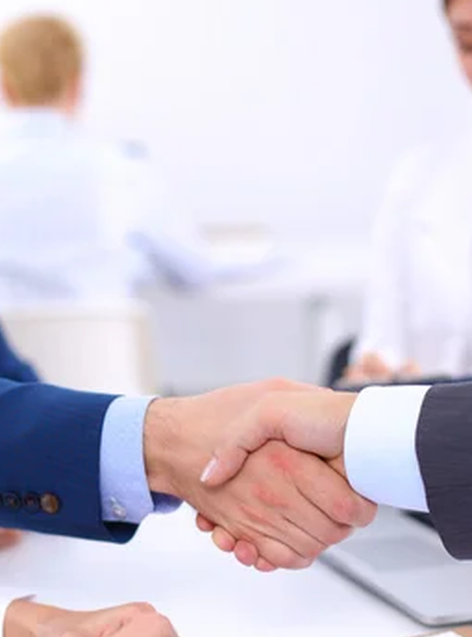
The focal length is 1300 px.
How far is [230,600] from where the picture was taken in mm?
1353

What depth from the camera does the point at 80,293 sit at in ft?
13.0

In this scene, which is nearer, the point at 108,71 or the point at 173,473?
the point at 173,473

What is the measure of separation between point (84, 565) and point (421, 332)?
1.38 m

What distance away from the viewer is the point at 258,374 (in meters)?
5.71

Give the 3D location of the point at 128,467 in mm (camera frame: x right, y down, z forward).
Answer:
(-115, 159, 1388)

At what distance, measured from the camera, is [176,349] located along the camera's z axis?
5629 millimetres

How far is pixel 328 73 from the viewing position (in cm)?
551

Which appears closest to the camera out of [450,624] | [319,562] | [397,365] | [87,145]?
[450,624]

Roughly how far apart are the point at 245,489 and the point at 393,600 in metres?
0.22

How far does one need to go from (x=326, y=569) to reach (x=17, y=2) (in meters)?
4.35

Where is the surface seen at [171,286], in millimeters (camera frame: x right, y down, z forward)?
(-218, -108, 4403)

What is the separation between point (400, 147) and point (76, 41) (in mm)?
1793

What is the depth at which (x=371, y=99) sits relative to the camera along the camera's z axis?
5.52 metres

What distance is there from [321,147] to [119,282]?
5.75 ft

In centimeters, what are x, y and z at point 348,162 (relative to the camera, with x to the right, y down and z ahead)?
(48, -66, 556)

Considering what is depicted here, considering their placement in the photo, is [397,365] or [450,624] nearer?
[450,624]

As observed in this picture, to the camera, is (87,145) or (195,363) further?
(195,363)

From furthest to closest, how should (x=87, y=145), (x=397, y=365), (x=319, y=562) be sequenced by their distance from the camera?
(x=87, y=145)
(x=397, y=365)
(x=319, y=562)

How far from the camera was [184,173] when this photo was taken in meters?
5.55

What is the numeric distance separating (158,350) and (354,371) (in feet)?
10.6

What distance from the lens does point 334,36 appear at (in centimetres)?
547

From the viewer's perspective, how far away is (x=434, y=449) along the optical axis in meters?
1.13
